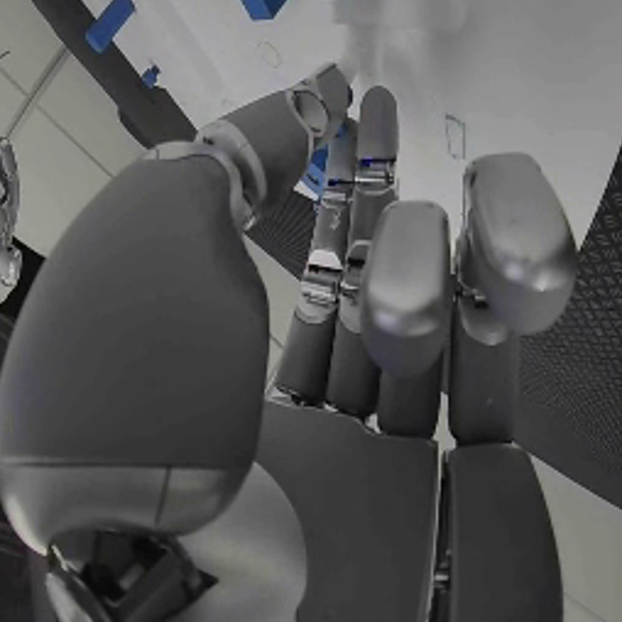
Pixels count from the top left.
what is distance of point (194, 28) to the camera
Approximately 6.6 in.
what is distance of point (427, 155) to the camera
Approximately 5.5 in.
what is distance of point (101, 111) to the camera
Approximately 68.6 in.
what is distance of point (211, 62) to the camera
Approximately 7.7 in.
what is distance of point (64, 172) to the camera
Approximately 69.0 in.
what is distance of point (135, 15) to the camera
Approximately 6.8 in.
